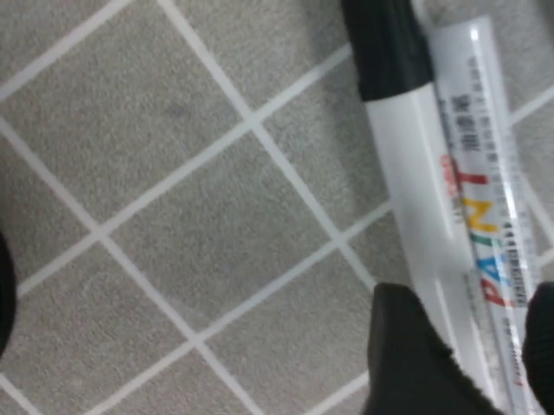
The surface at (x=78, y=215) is 0.0 inches above the work surface.
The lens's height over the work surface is 5.2 inches.
